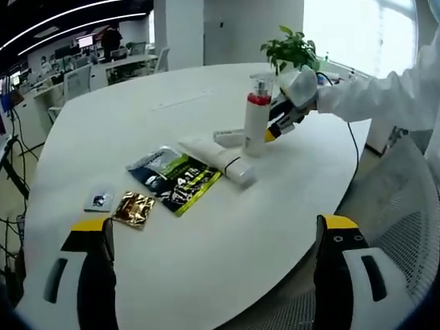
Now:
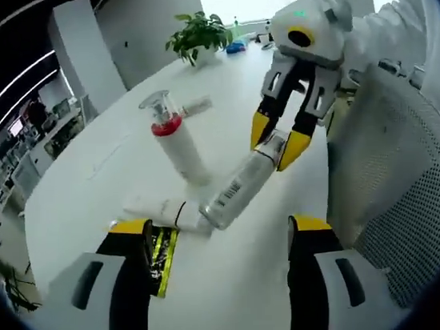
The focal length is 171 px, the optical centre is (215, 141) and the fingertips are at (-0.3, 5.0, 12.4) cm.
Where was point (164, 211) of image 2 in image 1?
[220, 155]
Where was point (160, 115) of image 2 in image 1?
[260, 90]
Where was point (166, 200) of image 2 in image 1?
[224, 149]
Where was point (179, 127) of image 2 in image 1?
[266, 106]
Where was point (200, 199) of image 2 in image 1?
[247, 164]
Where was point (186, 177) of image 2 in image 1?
[246, 142]
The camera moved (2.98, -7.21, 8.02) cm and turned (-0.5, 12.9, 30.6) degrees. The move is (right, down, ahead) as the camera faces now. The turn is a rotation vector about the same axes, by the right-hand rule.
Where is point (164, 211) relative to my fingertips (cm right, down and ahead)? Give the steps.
Match in image 1: (220, 155)
Lens distortion: too large to triangulate
Estimated depth ≈ 23.7 cm
Right of the camera ≈ -7.7 cm
Down from the camera ≈ 10.7 cm
From the fingertips = (right, down, depth) - fingertips = (-7.7, 10.7, 23.7) - (-0.3, 5.0, 12.4) = (-7.4, 5.7, 11.3) cm
Would closing now pinch that exact spot? no
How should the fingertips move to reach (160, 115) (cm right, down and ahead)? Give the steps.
Match in image 1: (260, 90)
Lens distortion: too large to triangulate
Estimated depth ≈ 21.1 cm
Right of the camera ≈ -7.1 cm
Down from the camera ≈ -3.4 cm
From the fingertips = (right, down, depth) - fingertips = (-7.1, -3.4, 21.1) - (-0.3, 5.0, 12.4) = (-6.8, -8.4, 8.7) cm
Would closing now pinch that exact spot? no
